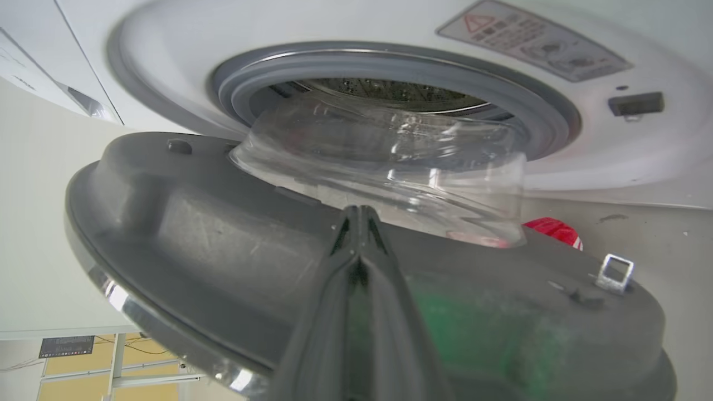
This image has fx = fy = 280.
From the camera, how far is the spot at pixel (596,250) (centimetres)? 51 centimetres.
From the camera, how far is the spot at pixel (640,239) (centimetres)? 46 centimetres.
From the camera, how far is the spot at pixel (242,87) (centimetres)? 18 centimetres.
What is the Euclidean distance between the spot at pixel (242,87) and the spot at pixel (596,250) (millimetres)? 654 millimetres.
